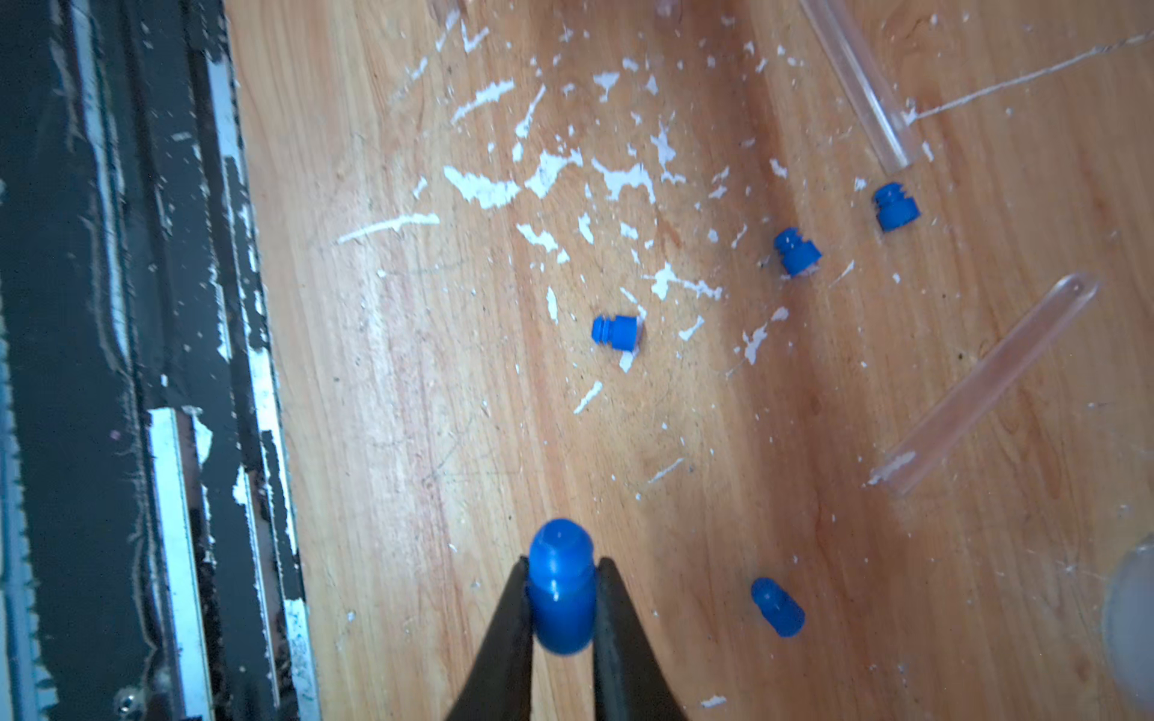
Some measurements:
Plotting raw top-origin pixel (x, y) centers on a standard y-up chart, which point sits nearer the chart's top, the blue stopper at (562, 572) or the test tube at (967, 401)? Return JSON.
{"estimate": "the blue stopper"}
To centre the test tube by trimming the frame, which side should I trim, left or right? Return JSON.
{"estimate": "left"}
Poking the test tube so it drifts toward the blue stopper: right or left side, as the camera sees it? Return JSON.
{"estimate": "right"}
If the camera fired its flash, would the test tube catch more of that light than the blue stopper? Return JSON.
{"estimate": "no"}
